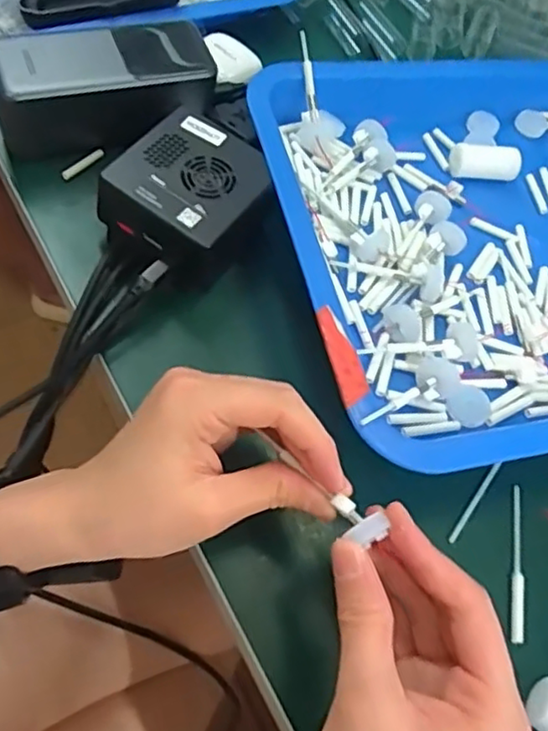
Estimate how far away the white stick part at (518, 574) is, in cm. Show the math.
Edges: (518, 485), (517, 646)
Actual span: about 7.7 cm
Span in the image = sqrt((518 - 517)^2 + (646 - 485)^2) = 161 px
Focal length: about 640 px
Distance = focal length * actual span / span in the image = 640 * 7.7 / 161 = 30.6 cm
